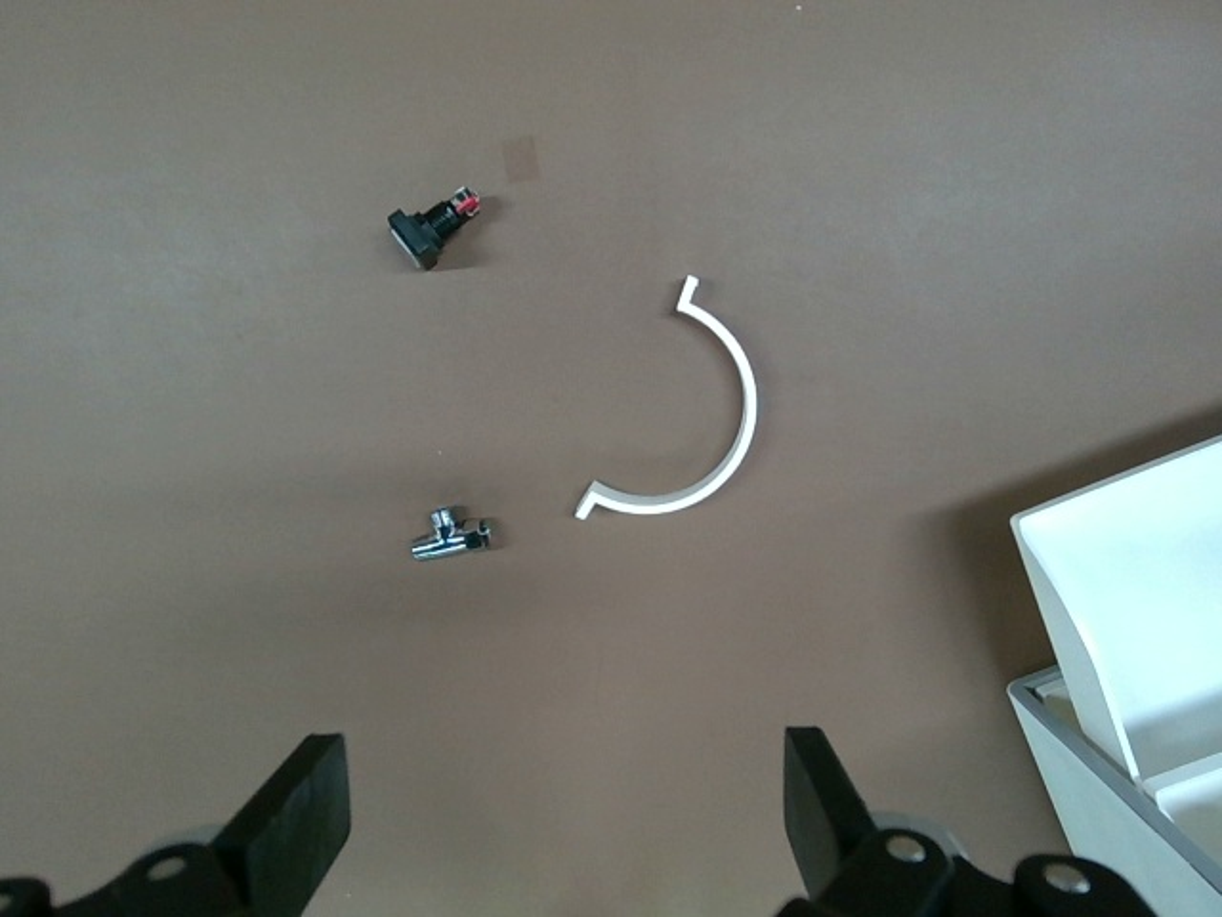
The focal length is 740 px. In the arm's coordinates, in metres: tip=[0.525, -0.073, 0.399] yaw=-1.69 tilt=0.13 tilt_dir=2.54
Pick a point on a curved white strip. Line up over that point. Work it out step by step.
Curved white strip: pixel (600, 495)
Spot straight below the gripper: (635, 443)
Error right in the picture ~ -0.026 m
Error up in the picture ~ -0.037 m
Picture right, in the arm's axes = (cos(yaw), sin(yaw)) = (cos(-1.69), sin(-1.69)) = (-0.119, -0.993)
Picture up, in the arm's axes = (-sin(yaw), cos(yaw)) = (0.993, -0.119)
Move = error right * picture right + error up * picture up = -0.026 * (-0.119, -0.993) + (-0.037) * (0.993, -0.119) = (-0.034, 0.030) m
Target = tip + move = (0.525, -0.073) + (-0.034, 0.030) = (0.491, -0.043) m
Distance to move = sqrt((-0.034)**2 + 0.030**2) = 0.045 m
Already lined up (within 0.02 m)? 0.045 >= 0.02, so no
